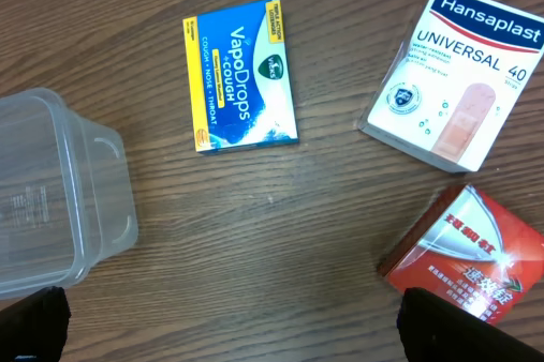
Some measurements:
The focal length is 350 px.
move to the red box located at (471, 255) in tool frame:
160 mm to the right, 70 mm down, 117 mm forward
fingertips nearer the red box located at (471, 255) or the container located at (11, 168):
The red box
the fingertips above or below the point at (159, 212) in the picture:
Below
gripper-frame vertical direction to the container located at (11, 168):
Down
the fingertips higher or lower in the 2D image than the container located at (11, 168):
Lower
